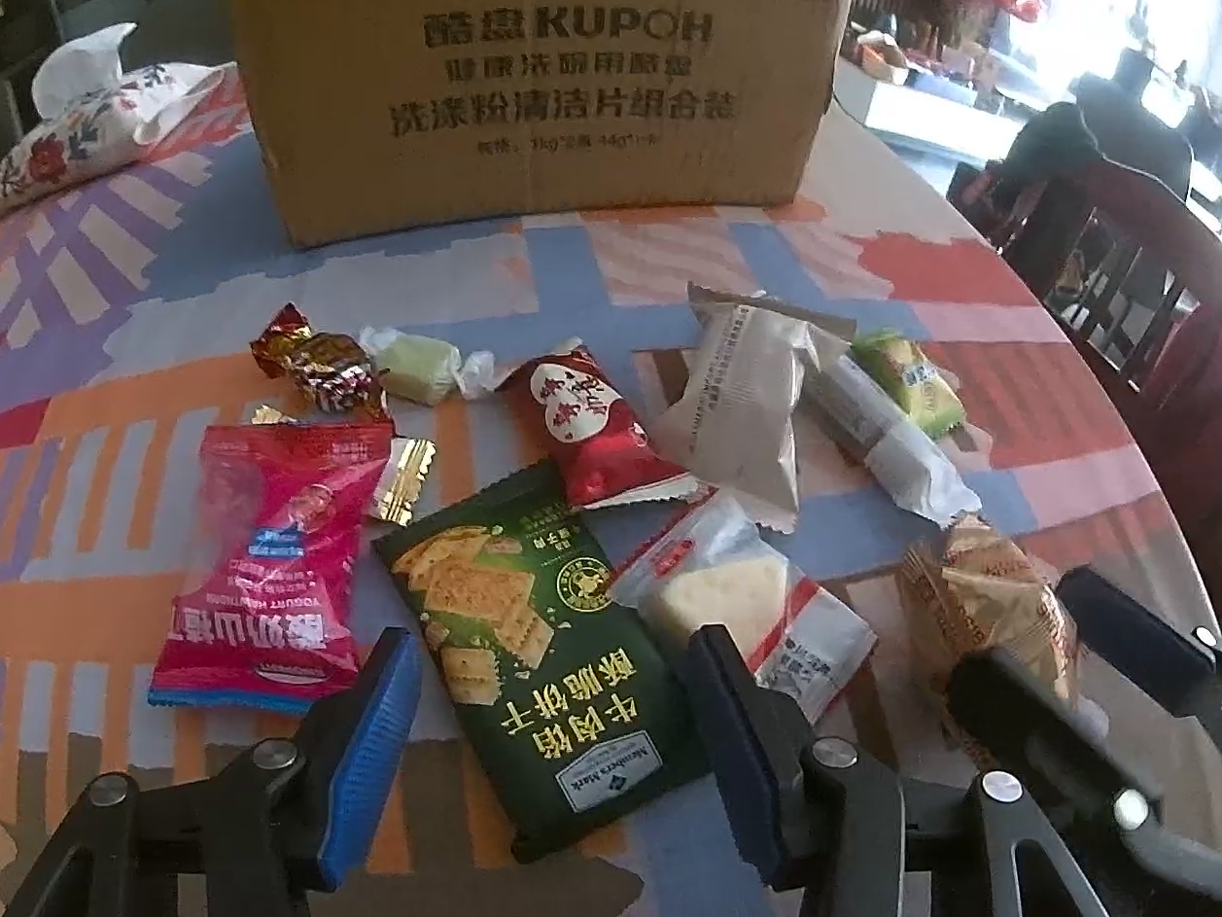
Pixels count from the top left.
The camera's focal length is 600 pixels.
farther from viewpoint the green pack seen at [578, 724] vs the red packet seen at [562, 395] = The red packet.
